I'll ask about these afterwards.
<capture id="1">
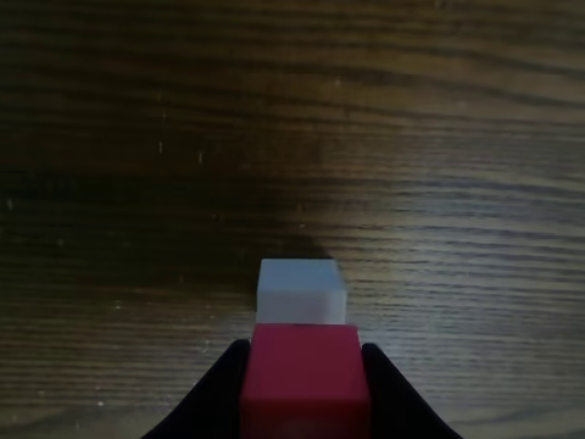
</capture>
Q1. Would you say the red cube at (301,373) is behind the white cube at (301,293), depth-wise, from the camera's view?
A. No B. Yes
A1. A. No

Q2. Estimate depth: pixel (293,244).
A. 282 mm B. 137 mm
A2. B. 137 mm

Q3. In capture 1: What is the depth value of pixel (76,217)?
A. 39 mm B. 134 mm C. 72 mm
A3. B. 134 mm

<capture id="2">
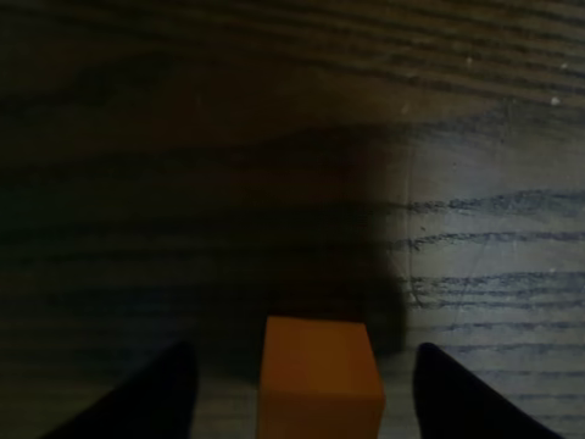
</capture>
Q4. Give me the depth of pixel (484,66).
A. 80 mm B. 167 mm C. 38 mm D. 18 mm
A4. A. 80 mm

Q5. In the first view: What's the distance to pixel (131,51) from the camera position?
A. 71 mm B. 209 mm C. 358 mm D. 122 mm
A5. D. 122 mm

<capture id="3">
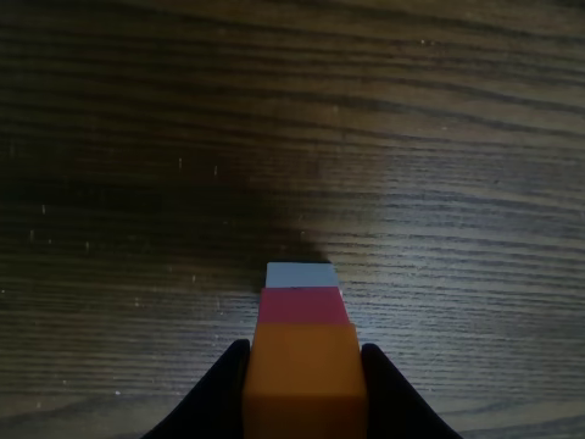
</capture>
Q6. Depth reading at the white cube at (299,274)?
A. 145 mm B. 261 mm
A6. A. 145 mm

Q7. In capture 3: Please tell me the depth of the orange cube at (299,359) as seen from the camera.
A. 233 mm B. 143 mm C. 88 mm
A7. C. 88 mm

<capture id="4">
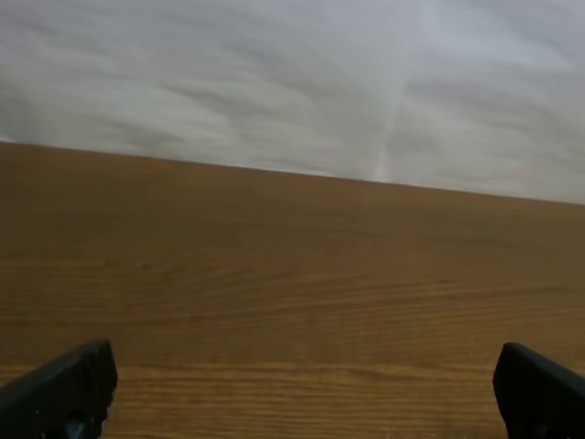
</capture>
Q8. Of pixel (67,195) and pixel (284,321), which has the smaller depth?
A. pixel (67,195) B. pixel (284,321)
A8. B. pixel (284,321)

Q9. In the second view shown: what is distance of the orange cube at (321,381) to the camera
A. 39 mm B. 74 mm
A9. B. 74 mm

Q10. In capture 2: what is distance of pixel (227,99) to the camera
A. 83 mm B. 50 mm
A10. A. 83 mm

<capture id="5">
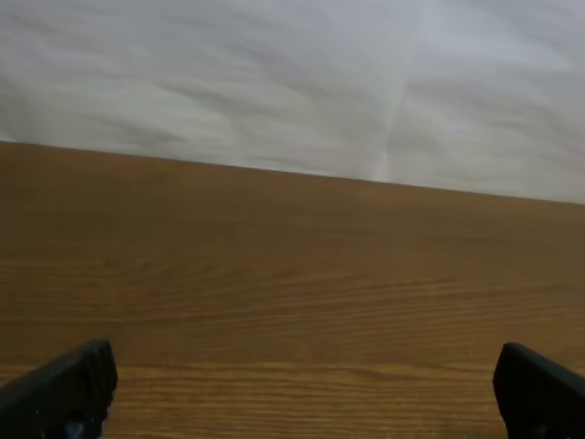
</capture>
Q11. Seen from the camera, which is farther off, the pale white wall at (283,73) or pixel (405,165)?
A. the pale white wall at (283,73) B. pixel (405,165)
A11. B. pixel (405,165)

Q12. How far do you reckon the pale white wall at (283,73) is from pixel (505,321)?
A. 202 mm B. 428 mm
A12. B. 428 mm

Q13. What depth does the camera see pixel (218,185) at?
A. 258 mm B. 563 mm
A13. B. 563 mm

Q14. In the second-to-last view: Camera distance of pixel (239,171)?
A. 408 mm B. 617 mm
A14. B. 617 mm

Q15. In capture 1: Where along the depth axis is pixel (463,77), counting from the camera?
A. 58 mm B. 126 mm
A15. B. 126 mm

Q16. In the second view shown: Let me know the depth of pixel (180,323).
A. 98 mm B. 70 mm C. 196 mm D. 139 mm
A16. A. 98 mm

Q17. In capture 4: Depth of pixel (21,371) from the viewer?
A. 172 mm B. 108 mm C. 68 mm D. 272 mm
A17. D. 272 mm

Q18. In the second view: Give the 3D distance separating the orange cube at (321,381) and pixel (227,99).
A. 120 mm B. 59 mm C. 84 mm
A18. B. 59 mm

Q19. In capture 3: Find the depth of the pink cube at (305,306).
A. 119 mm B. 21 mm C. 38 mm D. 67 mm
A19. A. 119 mm

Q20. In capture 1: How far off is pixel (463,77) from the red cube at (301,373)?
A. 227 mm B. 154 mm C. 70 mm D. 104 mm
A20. D. 104 mm

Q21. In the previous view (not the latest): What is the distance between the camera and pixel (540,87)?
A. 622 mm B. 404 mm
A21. A. 622 mm

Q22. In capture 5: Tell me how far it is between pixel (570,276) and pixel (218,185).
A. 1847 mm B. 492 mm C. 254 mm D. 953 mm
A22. B. 492 mm

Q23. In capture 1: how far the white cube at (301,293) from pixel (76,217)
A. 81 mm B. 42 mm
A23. A. 81 mm

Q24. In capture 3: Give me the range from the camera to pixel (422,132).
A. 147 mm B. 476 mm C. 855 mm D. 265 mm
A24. A. 147 mm

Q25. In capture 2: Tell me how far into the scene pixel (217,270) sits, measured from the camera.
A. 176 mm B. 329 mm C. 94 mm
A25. C. 94 mm

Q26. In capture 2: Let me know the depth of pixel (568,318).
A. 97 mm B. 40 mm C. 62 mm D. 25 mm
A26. A. 97 mm

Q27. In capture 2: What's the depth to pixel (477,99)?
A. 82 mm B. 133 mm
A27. A. 82 mm

